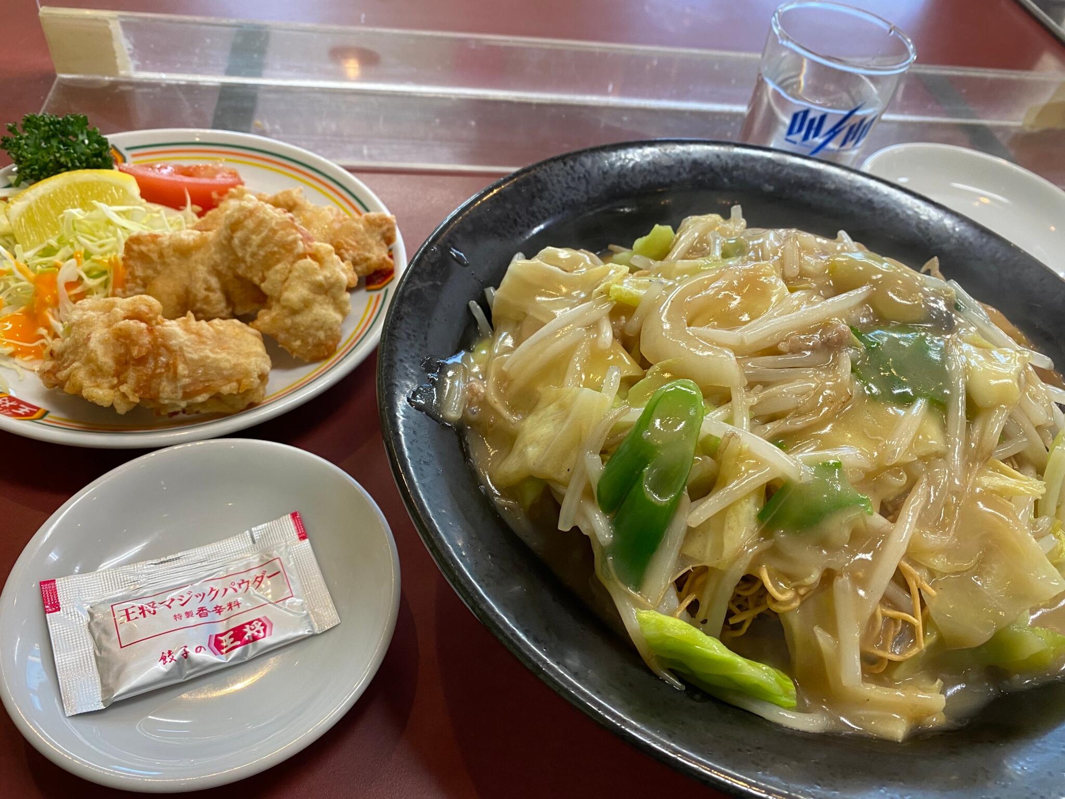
4 centimeters of clearance, enough for the green pepper slice located at (650, 477)? Answer yes or no. -> yes
The silver seasoning packet located at (183, 614): how long? -> About 7.2 centimeters.
Estimate the real-world distance between the lemon wedge located at (64, 196) and the fried chicken piece located at (157, 359). -> Around 11.1 centimeters, point to point.
Which one is farther, camera-wise: the tomato slice located at (183, 183) or the fried chicken piece located at (157, 359)? -> The tomato slice is the farther one.
Which one is farther, camera-wise: the cabbage piece located at (711, 661) or the lemon wedge located at (64, 196)? -> Looks like the lemon wedge.
